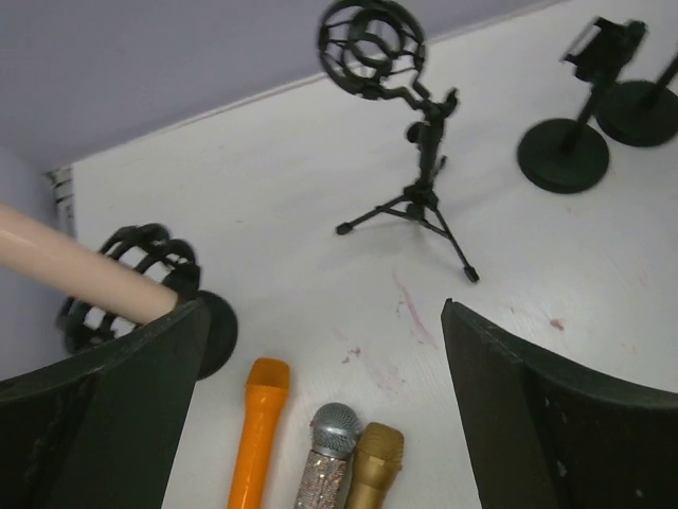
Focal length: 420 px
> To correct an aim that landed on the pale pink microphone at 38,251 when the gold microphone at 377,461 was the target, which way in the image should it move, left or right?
right
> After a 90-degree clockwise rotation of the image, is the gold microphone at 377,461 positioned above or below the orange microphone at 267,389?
below
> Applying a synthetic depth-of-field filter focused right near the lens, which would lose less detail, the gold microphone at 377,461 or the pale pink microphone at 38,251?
the pale pink microphone
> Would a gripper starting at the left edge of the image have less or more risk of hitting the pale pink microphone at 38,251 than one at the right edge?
more
